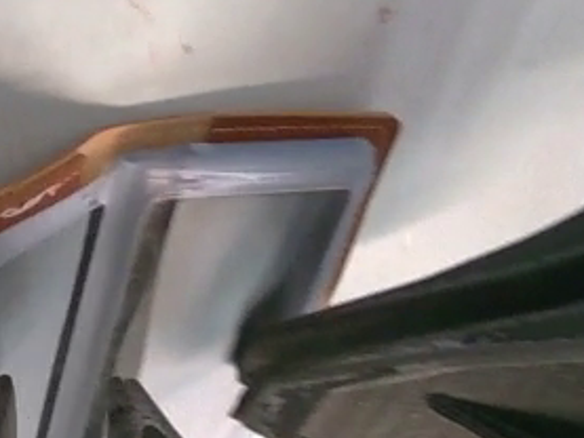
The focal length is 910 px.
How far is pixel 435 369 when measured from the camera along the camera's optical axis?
0.598ft

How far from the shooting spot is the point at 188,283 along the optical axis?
7.68 inches

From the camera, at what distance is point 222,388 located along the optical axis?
227mm

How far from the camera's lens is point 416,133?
0.818 ft

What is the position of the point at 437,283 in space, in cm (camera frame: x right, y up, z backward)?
(2.9, -1.4, -20.5)

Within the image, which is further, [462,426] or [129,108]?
[462,426]

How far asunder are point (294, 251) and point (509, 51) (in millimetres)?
88

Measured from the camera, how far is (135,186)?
16.8cm

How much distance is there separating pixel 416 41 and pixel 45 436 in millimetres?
125

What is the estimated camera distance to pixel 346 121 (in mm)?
216

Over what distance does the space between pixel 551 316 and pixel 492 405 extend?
2.0cm

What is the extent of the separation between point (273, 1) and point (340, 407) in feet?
0.264

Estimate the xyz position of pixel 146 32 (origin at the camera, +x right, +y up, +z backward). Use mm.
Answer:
(-26, 33, -161)

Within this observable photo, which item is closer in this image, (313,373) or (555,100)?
(313,373)

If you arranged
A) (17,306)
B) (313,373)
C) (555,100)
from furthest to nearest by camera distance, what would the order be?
(555,100)
(313,373)
(17,306)

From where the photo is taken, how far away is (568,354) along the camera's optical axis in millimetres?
179

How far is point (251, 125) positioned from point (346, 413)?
0.201 ft

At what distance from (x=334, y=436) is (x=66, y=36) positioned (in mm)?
96

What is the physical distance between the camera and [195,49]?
172 mm

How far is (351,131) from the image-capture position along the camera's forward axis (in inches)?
8.56

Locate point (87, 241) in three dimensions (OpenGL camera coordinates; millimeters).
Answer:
(-38, -4, -166)

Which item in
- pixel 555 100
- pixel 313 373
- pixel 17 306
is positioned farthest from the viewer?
pixel 555 100
